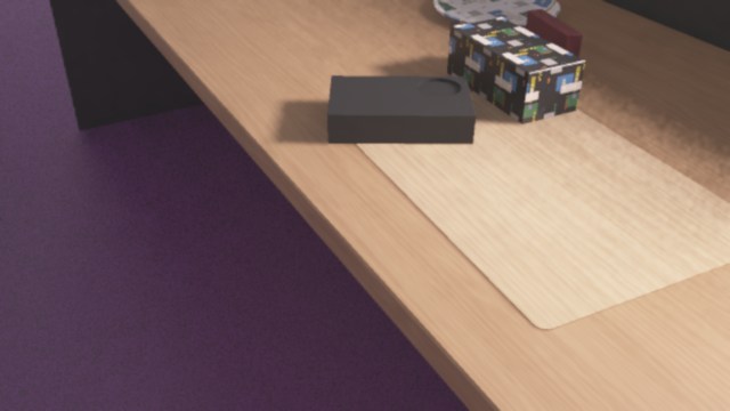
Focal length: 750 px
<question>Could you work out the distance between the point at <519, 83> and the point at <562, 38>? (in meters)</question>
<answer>0.188 metres</answer>
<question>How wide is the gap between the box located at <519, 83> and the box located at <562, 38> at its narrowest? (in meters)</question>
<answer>0.075 metres</answer>
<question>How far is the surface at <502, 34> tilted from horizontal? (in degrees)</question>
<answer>0°</answer>
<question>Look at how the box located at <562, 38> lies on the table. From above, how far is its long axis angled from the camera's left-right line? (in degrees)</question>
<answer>71°</answer>
